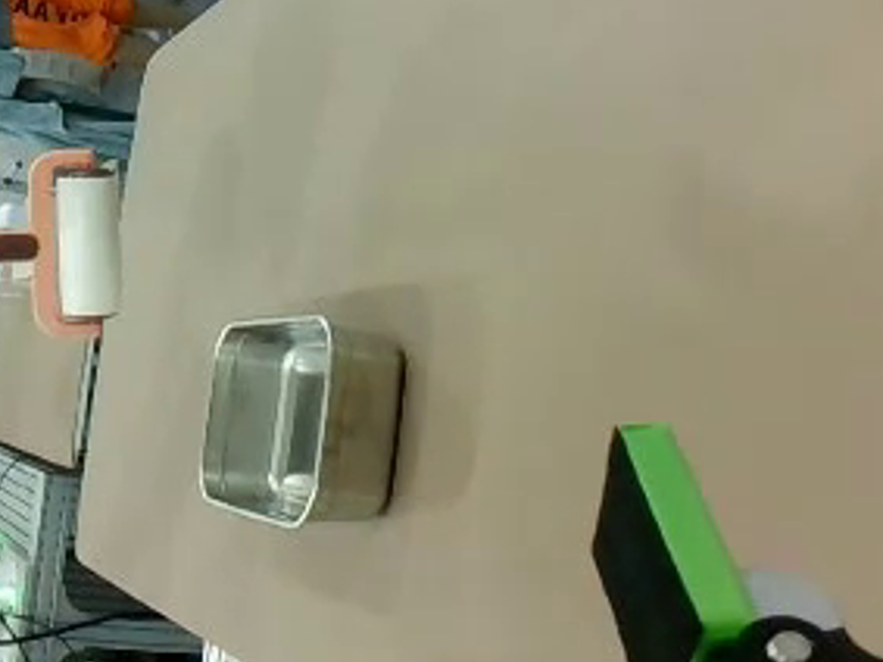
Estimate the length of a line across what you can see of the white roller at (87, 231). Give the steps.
Actual size ≈ 10.2 cm
Edge pixels: (87, 173), (87, 316)
Apparent size = 316 - 173 = 143 px
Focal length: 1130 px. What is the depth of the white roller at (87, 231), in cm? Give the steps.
Distance from the camera = focal length × actual size / apparent size = 1130 × 10.2 / 143 = 80.6 cm
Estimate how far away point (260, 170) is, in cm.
94.0
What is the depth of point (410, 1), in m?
0.76
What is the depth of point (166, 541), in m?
0.95
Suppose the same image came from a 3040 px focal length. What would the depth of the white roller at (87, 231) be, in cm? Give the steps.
Distance from the camera = focal length × actual size / apparent size = 3040 × 10.2 / 143 = 216.8 cm
